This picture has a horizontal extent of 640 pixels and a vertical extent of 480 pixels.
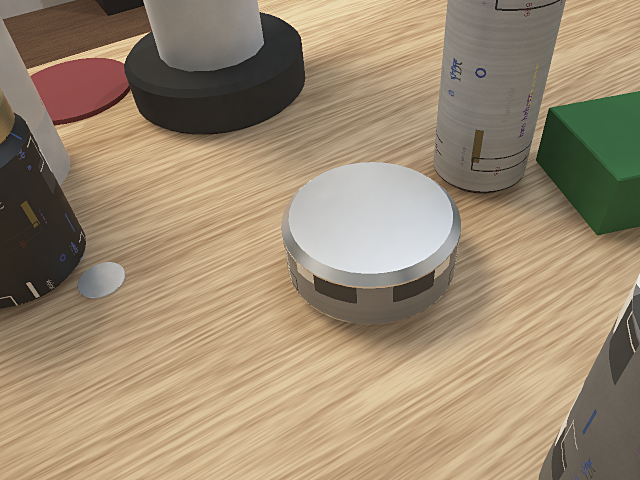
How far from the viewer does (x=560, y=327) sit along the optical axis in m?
0.248

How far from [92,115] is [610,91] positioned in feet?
1.210

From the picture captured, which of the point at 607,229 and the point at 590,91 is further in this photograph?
the point at 590,91

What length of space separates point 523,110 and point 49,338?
25.8cm

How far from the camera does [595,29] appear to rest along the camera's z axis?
1.456 feet

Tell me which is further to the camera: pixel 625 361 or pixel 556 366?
pixel 556 366

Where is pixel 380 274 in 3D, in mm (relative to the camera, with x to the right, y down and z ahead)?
(26, 15, 233)

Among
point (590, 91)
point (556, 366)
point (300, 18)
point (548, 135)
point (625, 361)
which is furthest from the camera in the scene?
point (300, 18)

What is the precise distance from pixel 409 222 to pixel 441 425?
0.089m

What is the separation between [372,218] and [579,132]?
0.124 meters

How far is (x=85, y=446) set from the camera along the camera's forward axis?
22.5 cm

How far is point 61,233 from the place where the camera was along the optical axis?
276 millimetres

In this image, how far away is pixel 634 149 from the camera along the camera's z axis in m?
0.274

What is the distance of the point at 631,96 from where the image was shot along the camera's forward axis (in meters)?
0.307

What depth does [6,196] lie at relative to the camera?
9.50 inches

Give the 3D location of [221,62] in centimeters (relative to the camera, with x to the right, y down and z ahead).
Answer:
(-6.6, -11.9, 36.8)

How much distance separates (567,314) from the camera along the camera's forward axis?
0.830 ft

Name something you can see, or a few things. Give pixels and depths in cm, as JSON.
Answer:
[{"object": "coin", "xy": [101, 280], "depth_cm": 28.7}]
